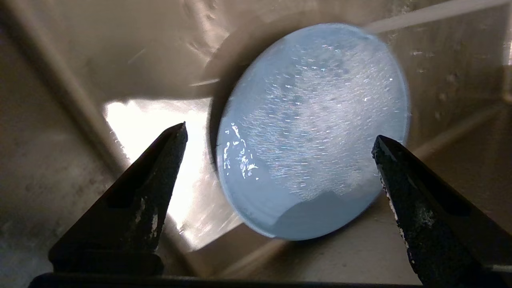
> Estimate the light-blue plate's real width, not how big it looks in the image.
Maybe 19.9 centimetres.
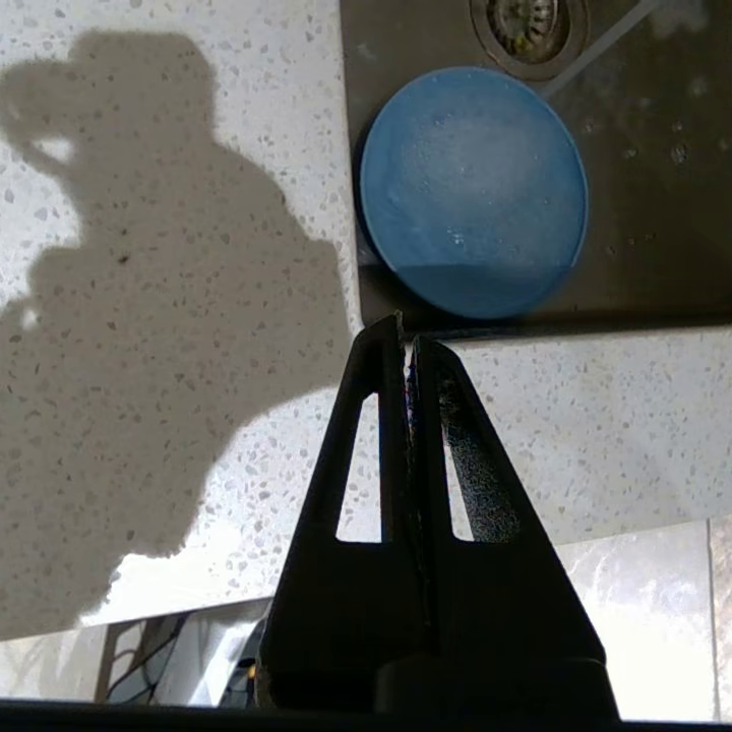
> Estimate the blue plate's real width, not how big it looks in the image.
Maybe 20.0 centimetres.
